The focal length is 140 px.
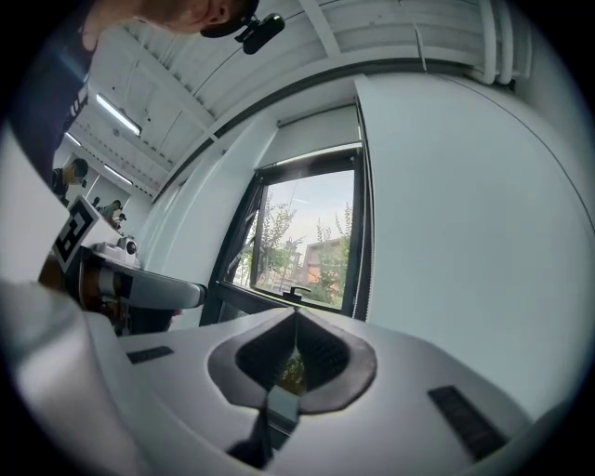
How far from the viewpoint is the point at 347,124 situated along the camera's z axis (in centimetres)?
73.0

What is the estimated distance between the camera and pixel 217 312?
0.708m

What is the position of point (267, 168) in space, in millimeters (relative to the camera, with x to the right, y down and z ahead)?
(-219, -486, 892)

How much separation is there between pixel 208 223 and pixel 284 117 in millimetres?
1198

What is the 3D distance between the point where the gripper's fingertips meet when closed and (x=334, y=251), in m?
0.610

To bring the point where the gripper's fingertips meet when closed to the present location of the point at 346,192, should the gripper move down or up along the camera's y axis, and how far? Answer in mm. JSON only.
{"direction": "up", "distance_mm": 312}

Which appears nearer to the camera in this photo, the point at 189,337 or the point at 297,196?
the point at 189,337

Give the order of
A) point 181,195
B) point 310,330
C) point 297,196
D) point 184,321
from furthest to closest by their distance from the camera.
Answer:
point 181,195 > point 297,196 > point 184,321 > point 310,330

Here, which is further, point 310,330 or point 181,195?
point 181,195

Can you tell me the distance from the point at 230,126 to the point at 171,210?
124.7cm

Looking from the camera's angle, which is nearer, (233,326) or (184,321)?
(233,326)

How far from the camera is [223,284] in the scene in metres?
0.683

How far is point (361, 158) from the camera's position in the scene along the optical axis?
0.601m

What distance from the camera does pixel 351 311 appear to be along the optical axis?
384 mm

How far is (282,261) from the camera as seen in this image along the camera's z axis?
813 millimetres

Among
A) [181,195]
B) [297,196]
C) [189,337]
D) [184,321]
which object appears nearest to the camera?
[189,337]

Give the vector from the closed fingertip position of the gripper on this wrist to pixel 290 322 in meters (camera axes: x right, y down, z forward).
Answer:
(0.001, 0.008, -0.012)

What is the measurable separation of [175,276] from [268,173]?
0.845 m

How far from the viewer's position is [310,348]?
0.084 metres

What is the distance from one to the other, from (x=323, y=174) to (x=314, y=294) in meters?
0.697

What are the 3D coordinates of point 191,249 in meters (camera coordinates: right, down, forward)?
(-0.548, 0.052, 0.615)

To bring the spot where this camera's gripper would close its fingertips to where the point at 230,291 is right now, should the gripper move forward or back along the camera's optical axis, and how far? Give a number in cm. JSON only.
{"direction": "forward", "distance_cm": 54.0}

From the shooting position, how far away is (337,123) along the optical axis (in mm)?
772

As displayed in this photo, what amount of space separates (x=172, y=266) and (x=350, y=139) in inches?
44.20

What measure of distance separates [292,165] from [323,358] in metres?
0.922

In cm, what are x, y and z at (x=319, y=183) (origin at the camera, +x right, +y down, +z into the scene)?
(12.6, -34.9, 83.7)

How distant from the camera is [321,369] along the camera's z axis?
0.072m
